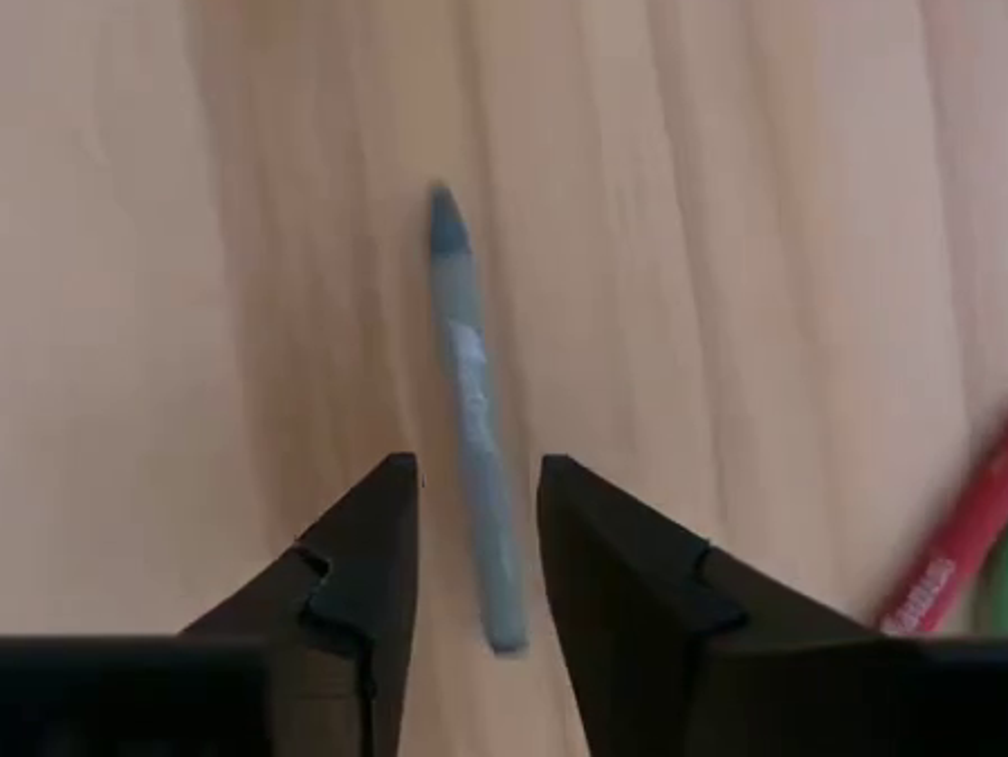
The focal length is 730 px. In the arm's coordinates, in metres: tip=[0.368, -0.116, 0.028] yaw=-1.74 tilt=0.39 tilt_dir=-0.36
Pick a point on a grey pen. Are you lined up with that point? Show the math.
Grey pen: at (470, 418)
Going straight down, the gripper lands at: (460, 461)
Offset right in the picture ≈ 0.002 m
Offset up in the picture ≈ 0.007 m
Picture right, in the arm's axes = (cos(yaw), sin(yaw)) = (cos(-1.74), sin(-1.74)) = (-0.168, -0.986)
Picture up, in the arm's axes = (-sin(yaw), cos(yaw)) = (0.986, -0.168)
Move = offset right * picture right + offset up * picture up = 0.002 * (-0.168, -0.986) + 0.007 * (0.986, -0.168) = (0.007, -0.003) m
Goal = tip + move = (0.368, -0.116) + (0.007, -0.003) = (0.375, -0.119) m
Distance to move = sqrt(0.007^2 + (-0.003)^2) = 0.008 m
Lined up (within 0.02 m)? 0.008 < 0.02, so yes
